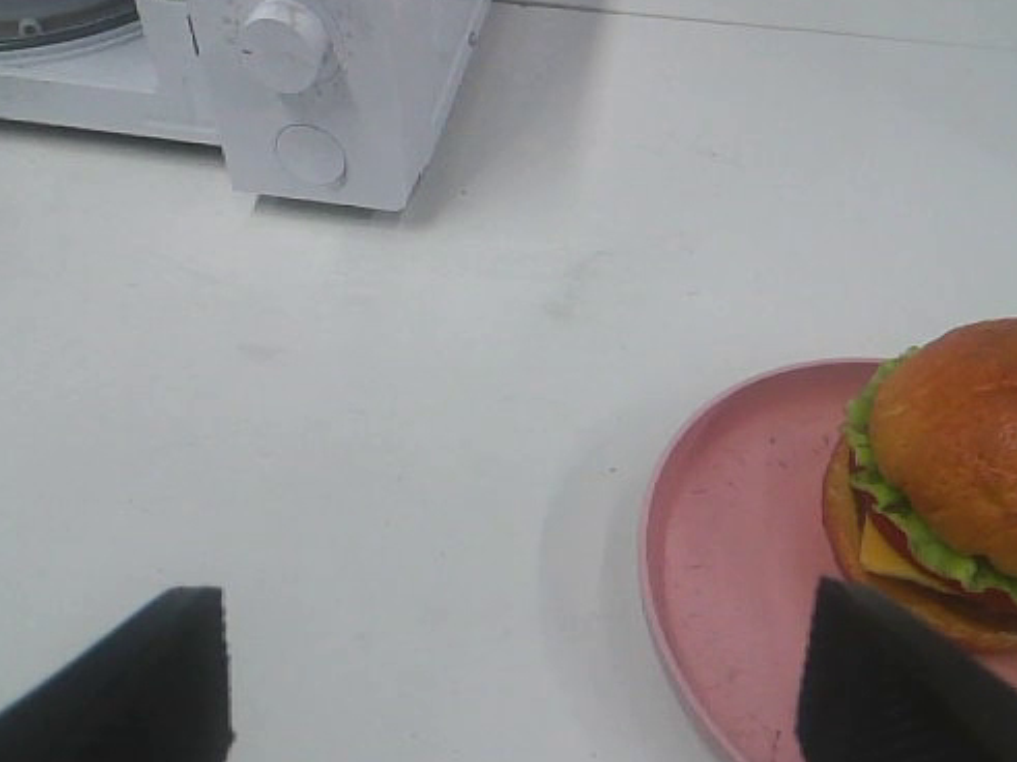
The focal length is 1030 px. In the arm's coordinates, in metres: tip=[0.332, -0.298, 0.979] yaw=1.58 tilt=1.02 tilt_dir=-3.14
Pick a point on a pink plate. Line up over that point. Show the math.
Pink plate: at (744, 555)
Where the gripper would land: below the picture
Gap right in the picture ≈ 0.100 m
Gap up in the picture ≈ 0.149 m
Picture right, in the arm's axes = (cos(yaw), sin(yaw)) = (cos(1.58), sin(1.58)) = (-0.009, 1.000)
Picture up, in the arm's axes = (-sin(yaw), cos(yaw)) = (-1.000, -0.009)
Move = gap right · picture right + gap up · picture up = 0.100 · (-0.009, 1.000) + 0.149 · (-1.000, -0.009) = (-0.150, 0.099) m
Goal = tip + move = (0.332, -0.298) + (-0.150, 0.099) = (0.182, -0.199) m
Distance to move = √((-0.150)² + 0.099²) = 0.180 m
Lined up before the move (within 0.02 m)? 0.180 ≥ 0.02, so no
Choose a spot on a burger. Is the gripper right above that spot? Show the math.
Burger: at (1011, 473)
Where the gripper would land: below the picture
Gap right in the picture ≈ 0.162 m
Gap up in the picture ≈ 0.129 m
Picture right, in the arm's axes = (cos(yaw), sin(yaw)) = (cos(1.58), sin(1.58)) = (-0.009, 1.000)
Picture up, in the arm's axes = (-sin(yaw), cos(yaw)) = (-1.000, -0.009)
Move = gap right · picture right + gap up · picture up = 0.162 · (-0.009, 1.000) + 0.129 · (-1.000, -0.009) = (-0.130, 0.161) m
Goal = tip + move = (0.332, -0.298) + (-0.130, 0.161) = (0.202, -0.137) m
Distance to move = √((-0.130)² + 0.161²) = 0.207 m
Lined up (within 0.02 m)? 0.207 ≥ 0.02, so no
